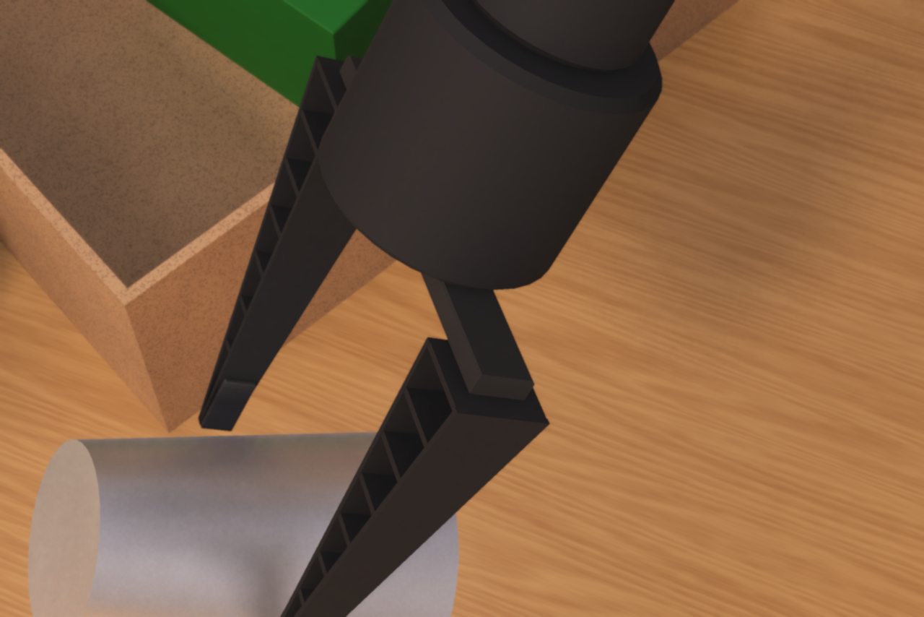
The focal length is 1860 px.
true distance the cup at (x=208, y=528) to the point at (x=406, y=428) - 75 millimetres
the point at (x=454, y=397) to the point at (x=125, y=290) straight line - 337 millimetres
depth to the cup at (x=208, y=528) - 472 millimetres
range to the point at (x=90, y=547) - 464 millimetres
